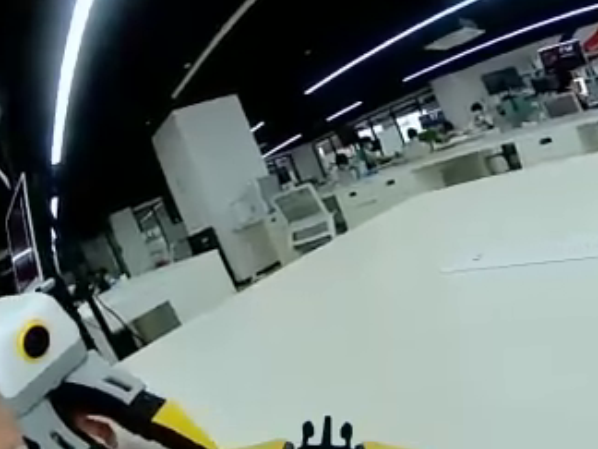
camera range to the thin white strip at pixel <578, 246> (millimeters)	294
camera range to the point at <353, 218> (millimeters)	3177
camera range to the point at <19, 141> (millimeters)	3457
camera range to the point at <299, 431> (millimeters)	216
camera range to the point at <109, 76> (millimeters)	3485
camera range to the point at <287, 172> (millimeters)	5246
